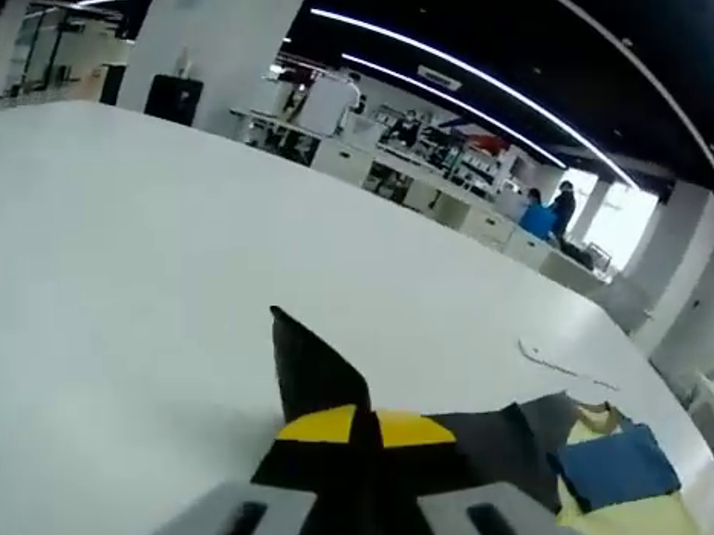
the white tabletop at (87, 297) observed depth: 21 cm.
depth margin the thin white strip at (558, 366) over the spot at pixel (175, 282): 16 cm.
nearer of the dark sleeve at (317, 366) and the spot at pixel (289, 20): The dark sleeve at (317, 366).
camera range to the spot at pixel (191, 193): 48 cm.
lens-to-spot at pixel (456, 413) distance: 27 cm.
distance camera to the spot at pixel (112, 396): 15 cm.
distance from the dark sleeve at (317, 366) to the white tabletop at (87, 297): 23 cm.
